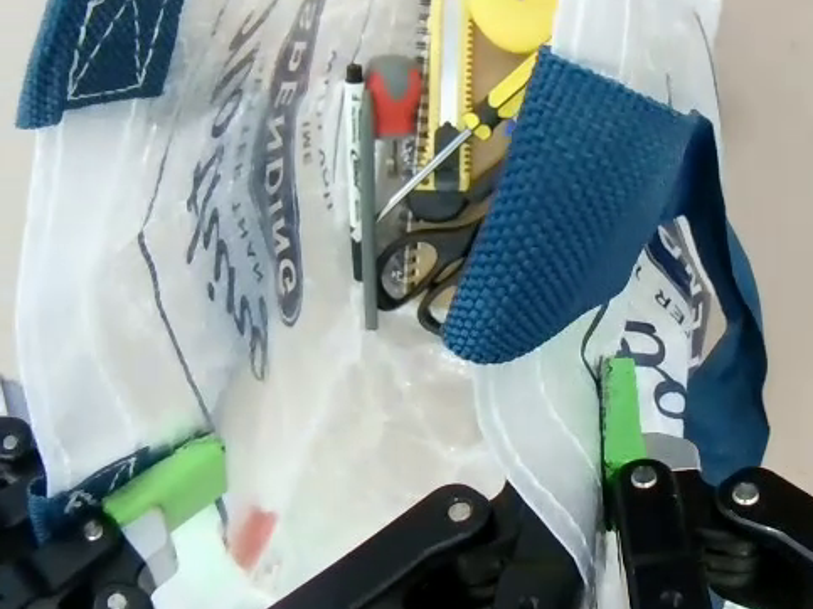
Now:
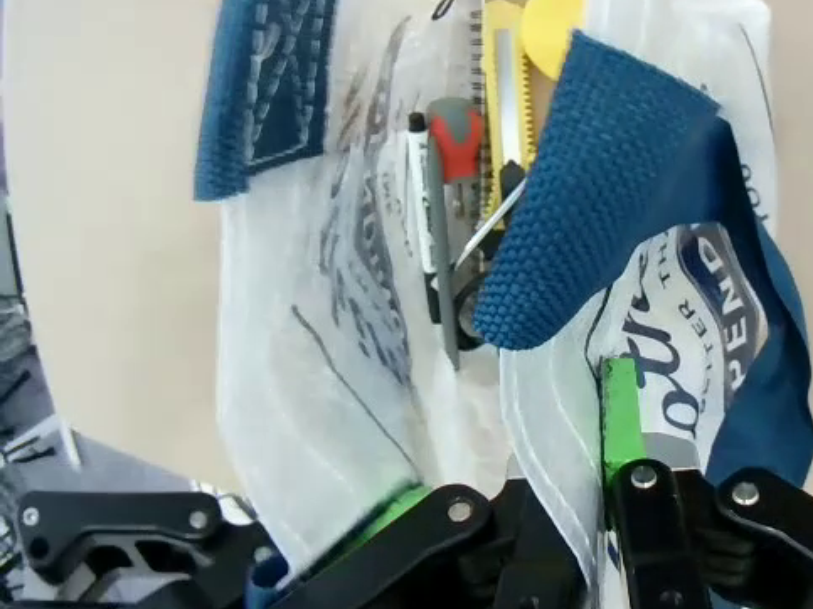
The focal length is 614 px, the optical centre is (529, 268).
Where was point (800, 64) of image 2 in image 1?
[744, 53]
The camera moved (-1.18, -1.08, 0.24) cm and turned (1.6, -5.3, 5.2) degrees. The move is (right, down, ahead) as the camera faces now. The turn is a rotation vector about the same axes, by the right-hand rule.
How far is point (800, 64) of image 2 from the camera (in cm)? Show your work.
Match in image 1: (744, 53)
Lens distortion: too large to triangulate
Depth ≈ 31.2 cm
